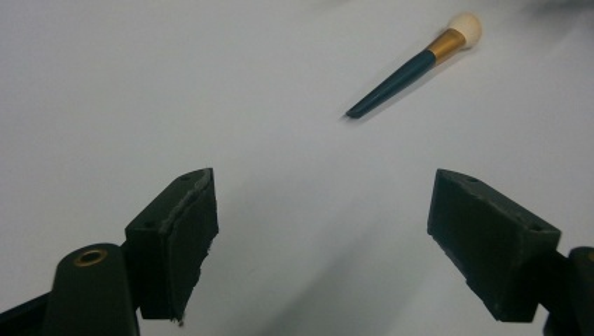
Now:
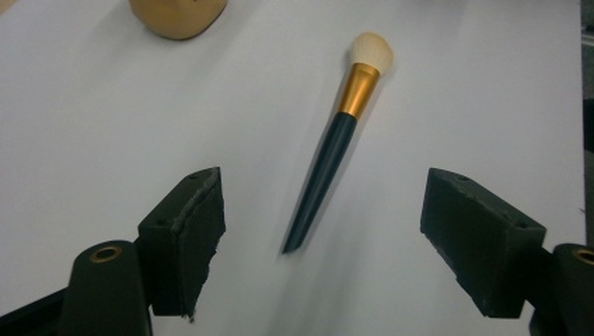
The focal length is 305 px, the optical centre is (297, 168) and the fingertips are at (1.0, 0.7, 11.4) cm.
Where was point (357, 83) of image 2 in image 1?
[447, 38]
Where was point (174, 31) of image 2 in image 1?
out of view
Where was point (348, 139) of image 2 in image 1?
[422, 71]
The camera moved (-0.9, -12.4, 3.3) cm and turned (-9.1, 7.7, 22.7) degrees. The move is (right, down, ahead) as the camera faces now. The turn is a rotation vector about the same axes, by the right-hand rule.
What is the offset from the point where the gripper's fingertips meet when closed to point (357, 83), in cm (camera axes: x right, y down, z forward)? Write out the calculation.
In image 1: (447, 38)
Lens distortion: small
Without the rotation = (447, 38) rotated by (9.1, -7.7, -22.7) degrees = (339, -59)
Shift in y = -59 - 83 = -142 px
Pixels from centre = -59 - 168 = -227 px
Depth = (focal length * move down - pixels from centre * move ahead) / shift = (305 * (-12.4) - (-227) * 3.3) / (-142) = (-3782 - (-749.1)) / (-142) = -3032.9 / (-142) = 21.4 cm
Right of the camera = (x - centre x) * depth / focal length = (357 - 297) * 21.4 / 305 = 4.2 cm
Down from the camera = (y - centre y) * depth / focal length = (83 - 168) * 21.4 / 305 = -6.0 cm
From the fingertips = (right, down, depth) - fingertips = (4.2, -6.0, 21.4) - (1.0, 0.7, 11.4) = (3.2, -6.7, 10.0) cm
Would closing now pinch that exact spot? no
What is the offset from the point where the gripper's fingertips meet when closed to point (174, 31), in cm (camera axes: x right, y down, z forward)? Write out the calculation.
In image 1: out of view, so can't triangulate
Depth by eye ≈ 24.9 cm
Right of the camera = (x - centre x) * depth / focal length = (174 - 297) * 24.9 / 305 = -10.0 cm
Down from the camera = (y - centre y) * depth / focal length = (31 - 168) * 24.9 / 305 = -11.2 cm
From the fingertips = (right, down, depth) - fingertips = (-10.0, -11.2, 24.9) - (1.0, 0.7, 11.4) = (-11.0, -11.9, 13.5) cm
Would closing now pinch that exact spot? no
